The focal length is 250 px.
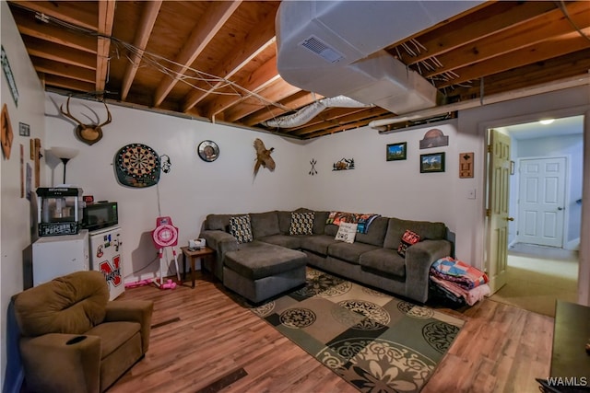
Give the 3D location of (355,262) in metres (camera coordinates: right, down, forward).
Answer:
(0.82, 0.90, 3.38)

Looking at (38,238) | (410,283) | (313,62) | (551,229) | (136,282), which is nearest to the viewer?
(313,62)

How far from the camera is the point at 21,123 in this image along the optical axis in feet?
6.40

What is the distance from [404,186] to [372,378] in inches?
110

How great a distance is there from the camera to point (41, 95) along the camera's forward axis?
2.68m

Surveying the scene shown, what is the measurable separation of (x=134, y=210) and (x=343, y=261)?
3.02 m

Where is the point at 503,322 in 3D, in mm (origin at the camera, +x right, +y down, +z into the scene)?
(2068, 1251, 2459)

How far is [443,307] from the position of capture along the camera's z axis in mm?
2766

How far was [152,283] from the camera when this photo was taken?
11.4 feet

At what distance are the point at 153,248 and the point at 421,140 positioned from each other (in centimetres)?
421

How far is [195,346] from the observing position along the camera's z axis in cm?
212

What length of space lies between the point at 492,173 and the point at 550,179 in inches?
152

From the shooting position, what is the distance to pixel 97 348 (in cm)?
146

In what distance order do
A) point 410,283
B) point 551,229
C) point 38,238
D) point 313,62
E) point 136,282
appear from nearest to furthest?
point 313,62, point 38,238, point 410,283, point 136,282, point 551,229

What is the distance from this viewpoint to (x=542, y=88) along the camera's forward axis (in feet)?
7.62

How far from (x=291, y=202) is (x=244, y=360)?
11.9 feet

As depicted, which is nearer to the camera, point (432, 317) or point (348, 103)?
point (432, 317)

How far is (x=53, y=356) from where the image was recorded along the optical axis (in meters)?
1.43

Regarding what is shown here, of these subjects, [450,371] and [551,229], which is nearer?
[450,371]

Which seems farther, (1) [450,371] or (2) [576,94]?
(2) [576,94]

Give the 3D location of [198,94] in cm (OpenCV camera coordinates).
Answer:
(-127, -135, 327)

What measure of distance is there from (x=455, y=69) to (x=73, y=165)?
14.8ft

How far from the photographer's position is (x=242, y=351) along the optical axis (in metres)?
2.06
